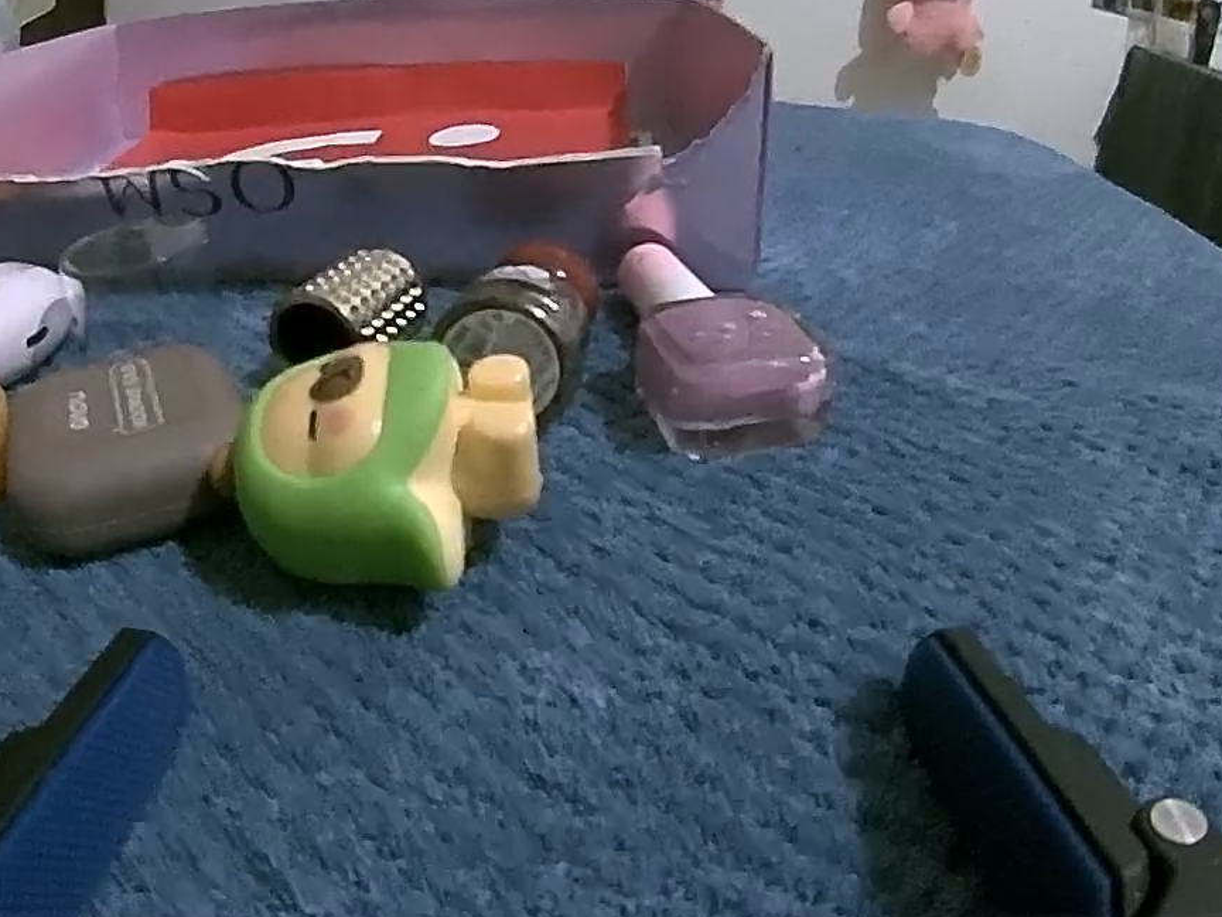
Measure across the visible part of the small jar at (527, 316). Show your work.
Real size ≈ 2.6 cm
Endpoints: (475, 281), (583, 354)
Apparent size = √((583 - 475)² + (354 - 281)²) = 130 px
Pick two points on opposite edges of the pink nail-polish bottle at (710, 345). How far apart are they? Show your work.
Real size ≈ 3.5 cm
Endpoints: (636, 358), (804, 329)
Apparent size = √((804 - 636)² + (358 - 329)²) = 170 px
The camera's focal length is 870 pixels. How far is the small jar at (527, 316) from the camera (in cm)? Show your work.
Depth = focal length · real size / apparent size = 870 · 2.6 / 130 = 17.4 cm
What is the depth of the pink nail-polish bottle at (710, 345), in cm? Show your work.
Depth = focal length · real size / apparent size = 870 · 3.5 / 170 = 17.9 cm
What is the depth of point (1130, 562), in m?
0.131
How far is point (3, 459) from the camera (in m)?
0.145
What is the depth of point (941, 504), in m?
0.150
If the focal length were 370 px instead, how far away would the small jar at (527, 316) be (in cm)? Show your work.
Depth = focal length · real size / apparent size = 370 · 2.6 / 130 = 7.4 cm
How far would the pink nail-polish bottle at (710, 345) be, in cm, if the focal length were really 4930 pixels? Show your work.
Depth = focal length · real size / apparent size = 4930 · 3.5 / 170 = 101.5 cm
